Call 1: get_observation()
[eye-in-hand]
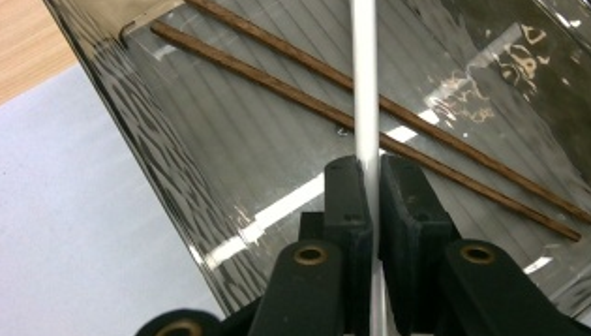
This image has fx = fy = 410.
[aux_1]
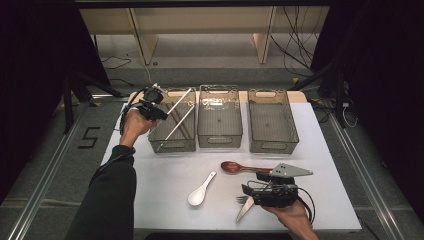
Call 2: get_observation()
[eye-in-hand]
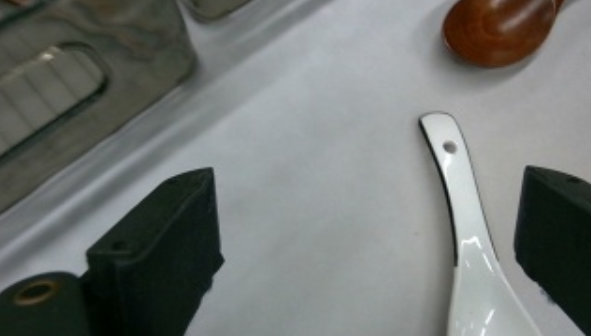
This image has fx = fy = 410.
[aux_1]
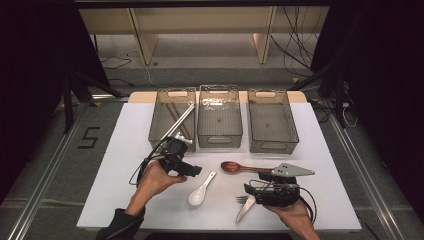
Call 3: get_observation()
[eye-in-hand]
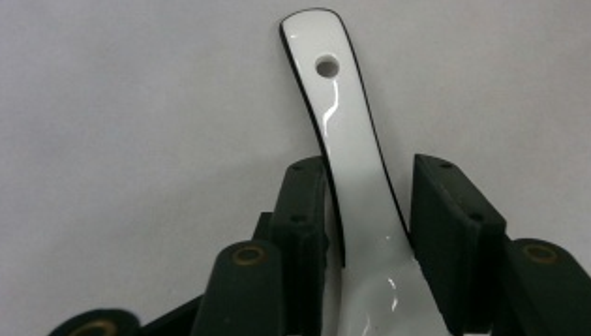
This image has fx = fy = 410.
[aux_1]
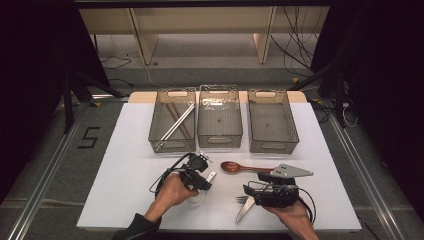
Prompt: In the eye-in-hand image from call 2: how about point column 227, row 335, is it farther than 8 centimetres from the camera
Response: yes

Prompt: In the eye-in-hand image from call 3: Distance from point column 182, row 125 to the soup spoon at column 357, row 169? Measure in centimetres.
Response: Around 4.8 centimetres.

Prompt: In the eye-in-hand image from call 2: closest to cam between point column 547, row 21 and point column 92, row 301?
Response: Looks like point column 92, row 301.

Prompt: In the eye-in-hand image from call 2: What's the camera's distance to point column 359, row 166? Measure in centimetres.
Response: That's 17.7 centimetres.

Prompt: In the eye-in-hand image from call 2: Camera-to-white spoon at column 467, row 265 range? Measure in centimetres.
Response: I'd estimate 16.6 centimetres.

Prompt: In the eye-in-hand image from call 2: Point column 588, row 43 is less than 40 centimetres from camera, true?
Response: yes

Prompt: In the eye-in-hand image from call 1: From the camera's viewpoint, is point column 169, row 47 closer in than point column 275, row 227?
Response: no

